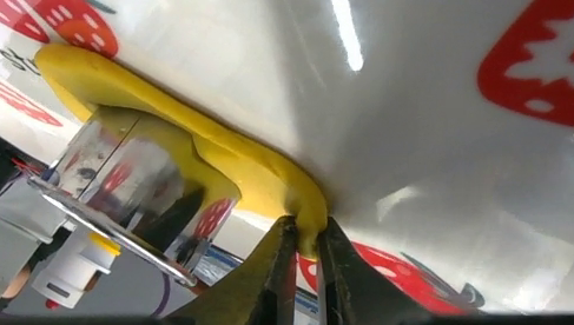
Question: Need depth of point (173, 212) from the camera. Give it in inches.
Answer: 6.0in

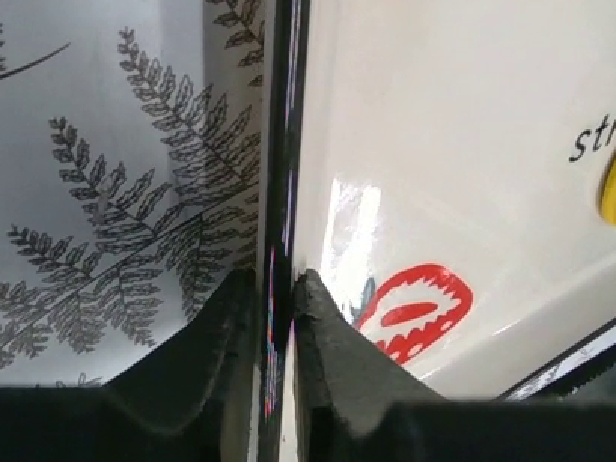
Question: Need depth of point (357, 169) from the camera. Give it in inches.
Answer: 5.9in

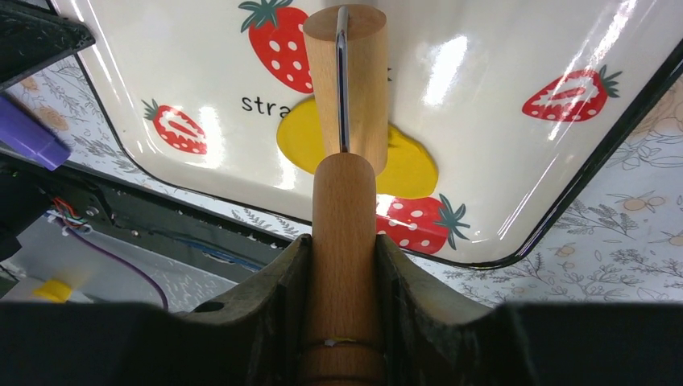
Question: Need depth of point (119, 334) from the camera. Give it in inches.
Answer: 1.3in

